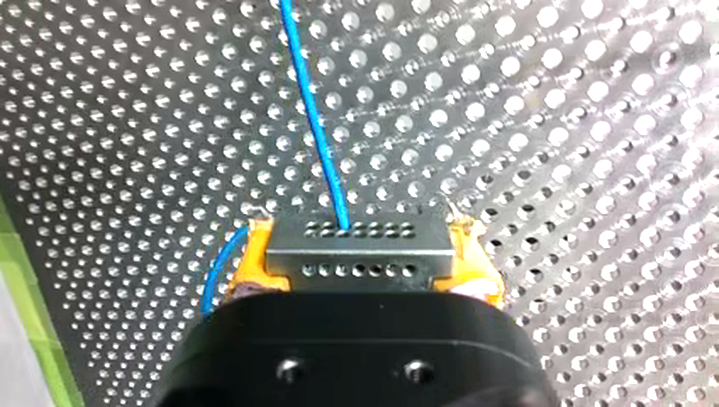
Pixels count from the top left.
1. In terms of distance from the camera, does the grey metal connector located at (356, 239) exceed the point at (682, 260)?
no
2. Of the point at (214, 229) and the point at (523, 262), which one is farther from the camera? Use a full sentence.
Measured from the camera, the farther of the point at (523, 262) and the point at (214, 229) is the point at (214, 229).
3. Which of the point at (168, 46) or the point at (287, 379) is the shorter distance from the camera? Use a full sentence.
Between the point at (168, 46) and the point at (287, 379), the one closer to the camera is the point at (287, 379).
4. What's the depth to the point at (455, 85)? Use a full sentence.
The depth at the point at (455, 85) is 27.6 cm.
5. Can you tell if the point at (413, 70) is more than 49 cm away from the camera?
no
